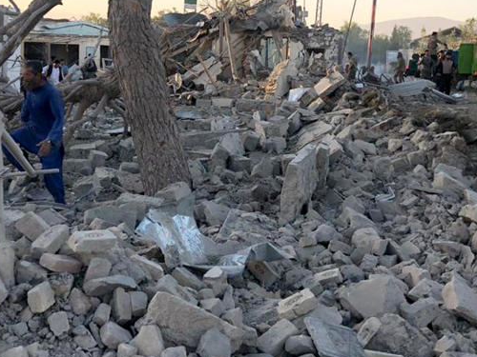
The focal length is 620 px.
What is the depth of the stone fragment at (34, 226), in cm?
360.2
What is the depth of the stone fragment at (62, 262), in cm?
328.7
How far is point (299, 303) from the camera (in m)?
3.555
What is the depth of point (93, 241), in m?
3.352
